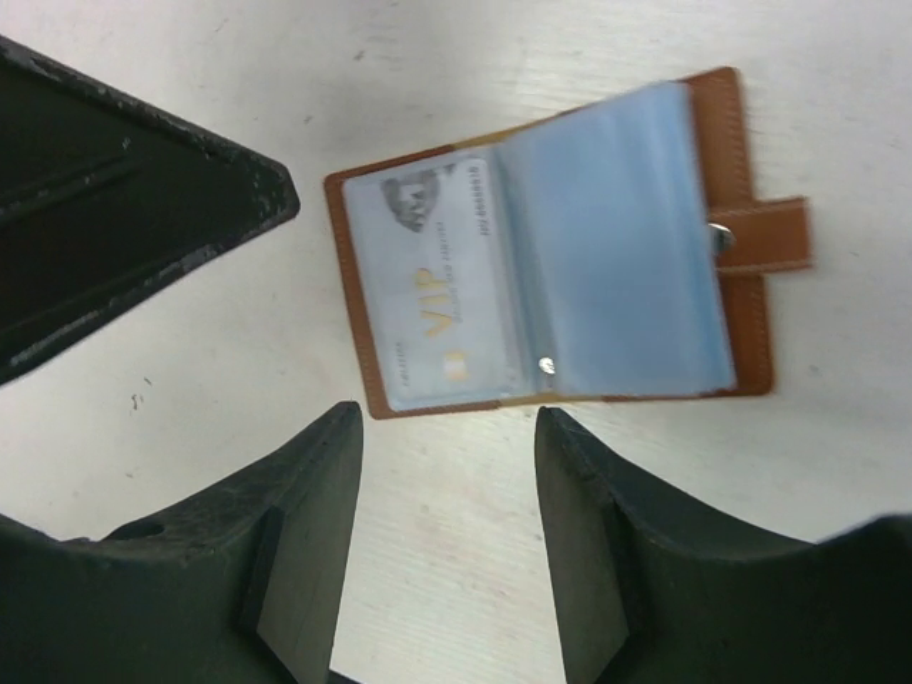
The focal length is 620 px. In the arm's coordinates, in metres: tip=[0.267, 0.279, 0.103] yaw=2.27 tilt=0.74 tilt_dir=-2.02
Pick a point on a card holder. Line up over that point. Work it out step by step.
Card holder: pixel (767, 224)
Spot straight below the gripper: (527, 349)
Gap right in the picture ≈ 0.074 m
Gap up in the picture ≈ 0.045 m
Picture right, in the arm's axes = (cos(yaw), sin(yaw)) = (cos(2.27), sin(2.27)) = (-0.644, 0.765)
Picture up, in the arm's axes = (-sin(yaw), cos(yaw)) = (-0.765, -0.644)
Move = gap right × picture right + gap up × picture up = 0.074 × (-0.644, 0.765) + 0.045 × (-0.765, -0.644) = (-0.082, 0.028) m
New position = tip + move = (0.267, 0.279) + (-0.082, 0.028) = (0.185, 0.307) m
Distance to move = √((-0.082)² + 0.028²) = 0.087 m
Lined up already (within 0.02 m)? 0.087 ≥ 0.02, so no
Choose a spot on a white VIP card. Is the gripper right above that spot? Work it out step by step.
White VIP card: pixel (426, 217)
Spot straight below the gripper: (527, 349)
Gap right in the picture ≈ -0.042 m
Gap up in the picture ≈ 0.047 m
Picture right, in the arm's axes = (cos(yaw), sin(yaw)) = (cos(2.27), sin(2.27)) = (-0.644, 0.765)
Picture up, in the arm's axes = (-sin(yaw), cos(yaw)) = (-0.765, -0.644)
Move = gap right × picture right + gap up × picture up = -0.042 × (-0.644, 0.765) + 0.047 × (-0.765, -0.644) = (-0.009, -0.062) m
New position = tip + move = (0.267, 0.279) + (-0.009, -0.062) = (0.258, 0.217) m
Distance to move = √((-0.009)² + (-0.062)²) = 0.063 m
Lined up (within 0.02 m)? 0.063 ≥ 0.02, so no
